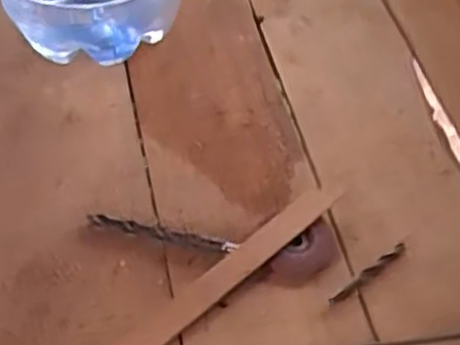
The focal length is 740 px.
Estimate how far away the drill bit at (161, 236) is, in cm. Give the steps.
Edges: (88, 216), (231, 250)
Actual size ≈ 16.3 cm
Size in the image = √((231 − 88)² + (250 − 216)²) = 147 px
Distance from the camera = focal length × actual size ÷ size in the image = 740 × 16.3 ÷ 147 = 82.1 cm
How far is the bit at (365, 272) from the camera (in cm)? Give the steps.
Edges: (328, 304), (405, 245)
Actual size ≈ 10.3 cm
Size in the image = √((405 − 328)² + (304 − 245)²) = 97 px
Distance from the camera = focal length × actual size ÷ size in the image = 740 × 10.3 ÷ 97 = 78.6 cm
